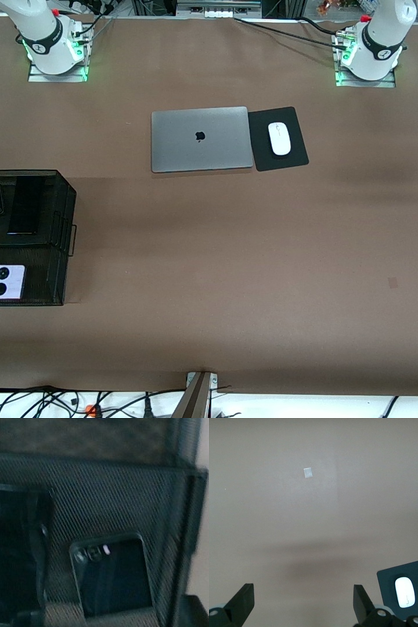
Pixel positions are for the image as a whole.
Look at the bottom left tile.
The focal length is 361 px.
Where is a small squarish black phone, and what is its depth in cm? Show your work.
Pixel: (113, 575)
Edges: (75, 582), (147, 570)
Apparent span = sqrt((147 - 75)^2 + (582 - 570)^2) = 73 px
Physical span: about 7.1 cm
Depth = focal length * physical span / apparent span = 361 * 7.1 / 73 = 35.1 cm
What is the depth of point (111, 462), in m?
0.328
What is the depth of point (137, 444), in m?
0.468
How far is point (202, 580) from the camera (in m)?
0.516
